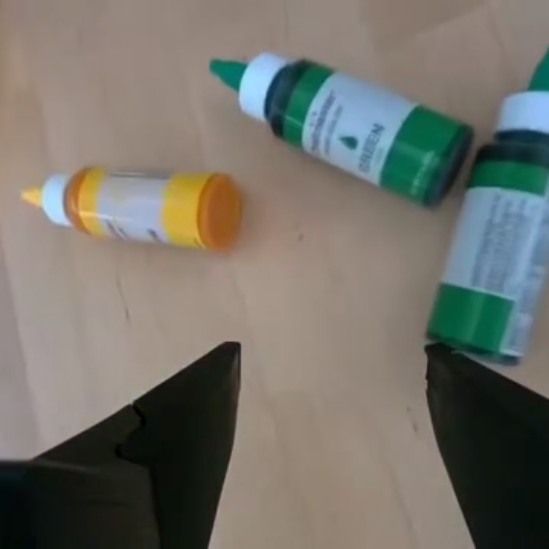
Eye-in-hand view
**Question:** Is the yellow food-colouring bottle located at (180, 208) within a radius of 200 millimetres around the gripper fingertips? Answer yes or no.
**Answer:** Yes.

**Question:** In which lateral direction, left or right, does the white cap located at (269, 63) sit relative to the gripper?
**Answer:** Horizontally, the white cap located at (269, 63) is offset from the gripper to the left.

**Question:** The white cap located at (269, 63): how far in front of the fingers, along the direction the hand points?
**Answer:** The fingertips would draw even with the white cap located at (269, 63) after a forward move of 128 millimetres.

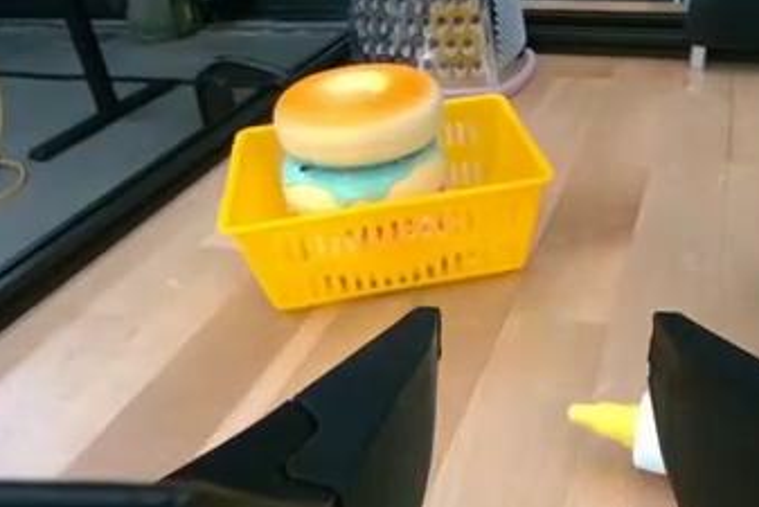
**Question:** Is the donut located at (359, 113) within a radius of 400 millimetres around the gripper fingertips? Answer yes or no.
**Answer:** Yes.

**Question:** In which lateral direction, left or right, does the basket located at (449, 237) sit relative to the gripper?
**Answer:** Horizontally, the basket located at (449, 237) is offset from the gripper to the left.

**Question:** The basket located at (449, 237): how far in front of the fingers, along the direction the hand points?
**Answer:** The fingertips would draw even with the basket located at (449, 237) after a forward move of 222 millimetres.

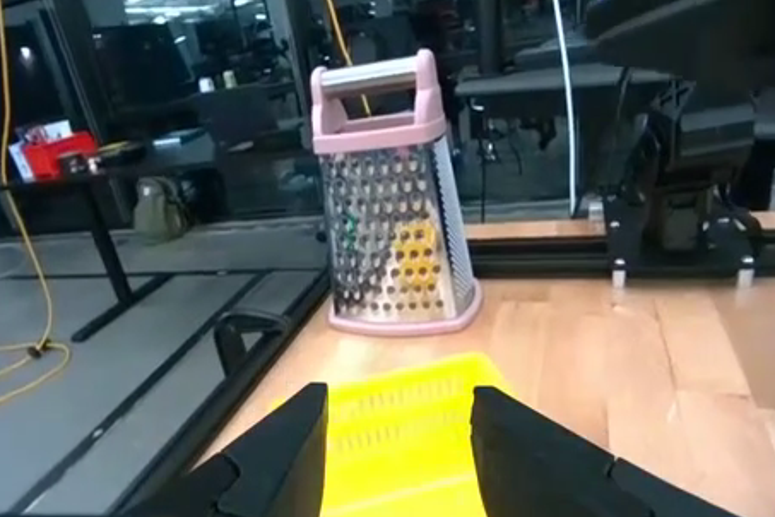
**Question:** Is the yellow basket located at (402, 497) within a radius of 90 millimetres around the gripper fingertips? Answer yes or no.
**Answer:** No.

